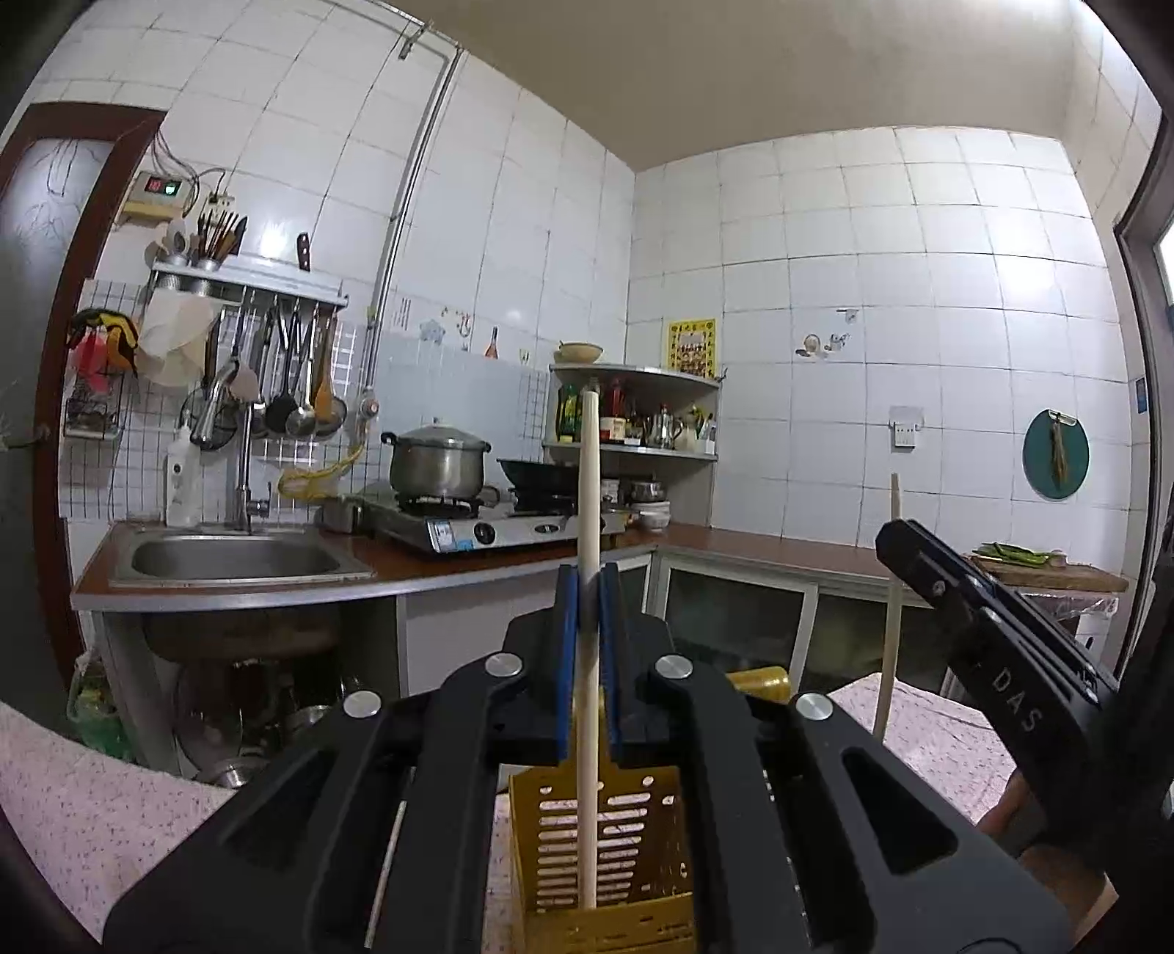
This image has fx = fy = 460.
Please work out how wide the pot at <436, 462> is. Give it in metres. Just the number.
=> 0.229
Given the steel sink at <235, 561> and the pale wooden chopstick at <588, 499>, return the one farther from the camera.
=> steel sink
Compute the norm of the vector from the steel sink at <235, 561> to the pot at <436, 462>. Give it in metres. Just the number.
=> 0.530
